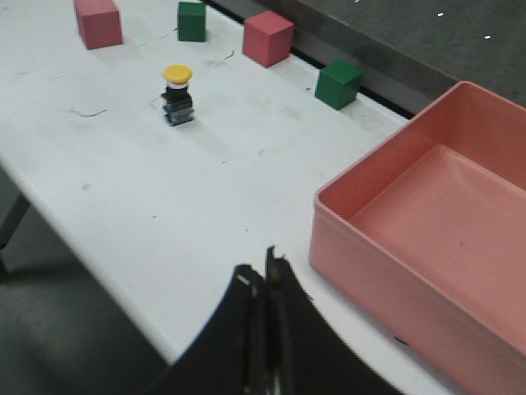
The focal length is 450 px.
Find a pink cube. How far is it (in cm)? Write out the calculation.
Position in the image: (269, 31)
Edges: (266, 66), (270, 11)
Span in pixels = √((270 − 266)² + (66 − 11)²) = 55 px
Real span ≈ 9.3 cm
Depth = focal length × real span ÷ span in pixels = 450 × 9.3 ÷ 55 = 76.1 cm
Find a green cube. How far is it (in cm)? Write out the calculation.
Position in the image: (338, 82)
Edges: (330, 105), (345, 62)
Span in pixels = √((345 − 330)² + (105 − 62)²) = 46 px
Real span ≈ 6.8 cm
Depth = focal length × real span ÷ span in pixels = 450 × 6.8 ÷ 46 = 66.5 cm
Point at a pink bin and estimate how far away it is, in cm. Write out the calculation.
Position in the image: (433, 232)
Edges: (432, 104), (432, 363)
Span in pixels = 363 − 104 = 259 px
Real span ≈ 29.0 cm
Depth = focal length × real span ÷ span in pixels = 450 × 29.0 ÷ 259 = 50.4 cm
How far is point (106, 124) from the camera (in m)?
0.627
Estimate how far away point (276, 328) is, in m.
0.085
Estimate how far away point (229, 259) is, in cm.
49.4
